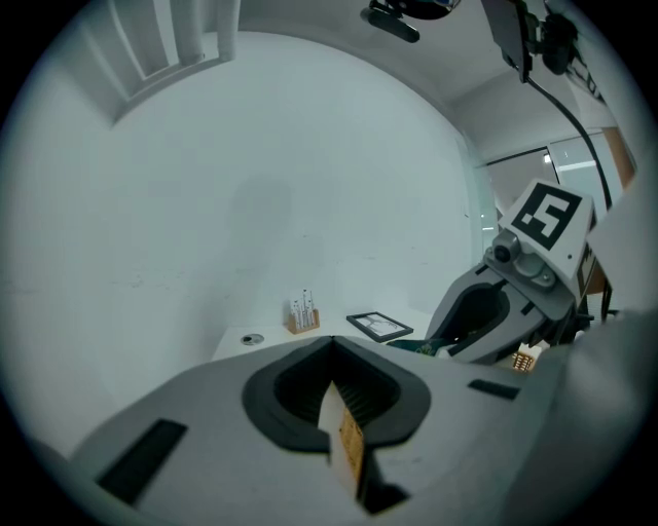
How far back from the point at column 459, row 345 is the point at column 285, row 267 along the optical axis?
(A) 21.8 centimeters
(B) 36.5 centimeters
(B)

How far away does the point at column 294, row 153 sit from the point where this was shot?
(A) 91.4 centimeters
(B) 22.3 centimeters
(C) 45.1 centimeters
(C)

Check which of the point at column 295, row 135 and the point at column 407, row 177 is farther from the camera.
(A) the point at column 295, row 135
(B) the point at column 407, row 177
(B)

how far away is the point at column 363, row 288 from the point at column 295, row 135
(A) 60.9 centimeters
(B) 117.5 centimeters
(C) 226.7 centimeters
(A)

